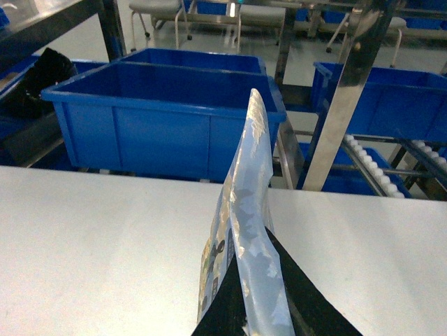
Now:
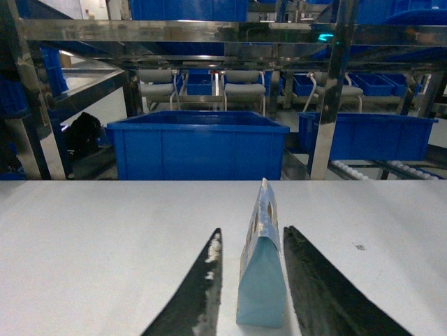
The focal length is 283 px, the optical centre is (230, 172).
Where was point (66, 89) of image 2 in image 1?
[8, 22]
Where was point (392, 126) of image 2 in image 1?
[430, 98]
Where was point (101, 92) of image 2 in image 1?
[59, 27]
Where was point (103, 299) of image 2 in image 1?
out of view
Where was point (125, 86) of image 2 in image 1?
[100, 13]
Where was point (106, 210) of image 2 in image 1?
[29, 223]
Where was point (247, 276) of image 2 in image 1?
out of view
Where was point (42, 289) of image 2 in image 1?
out of view
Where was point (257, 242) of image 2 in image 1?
out of view
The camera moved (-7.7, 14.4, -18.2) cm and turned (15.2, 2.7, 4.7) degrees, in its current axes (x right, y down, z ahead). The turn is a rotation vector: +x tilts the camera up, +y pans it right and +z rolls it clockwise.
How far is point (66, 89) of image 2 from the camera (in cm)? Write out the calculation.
Same point in image 1: (8, 22)
Lens distortion: small
With the camera's turn undone = (8, 22) rotated by (-15.2, -2.7, -4.7) degrees = (-1, 122)
Disparity in x = -1 - 66 = -67 px
Pixels from centre = -1 - 230 = -231 px
Depth = (focal length · move right - pixels from centre · move ahead) / disparity = (283 · (-7.7) - (-231) · (-18.2)) / (-67) = (-2179.1 - 4204.2) / (-67) = -6383.3 / (-67) = 95.3 cm
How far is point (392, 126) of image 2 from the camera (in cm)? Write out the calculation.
Same point in image 1: (430, 98)
Lens distortion: small
With the camera's turn undone = (430, 98) rotated by (-15.2, -2.7, -4.7) degrees = (400, 161)
Disparity in y = 161 - 126 = 35 px
Pixels from centre = 161 - 172 = -11 px
Depth = (focal length · move down - pixels from centre · move ahead) / disparity = (283 · 14.4 - (-11) · (-18.2)) / 35 = (4075.2 - 200.2) / 35 = 3875 / 35 = 110.7 cm
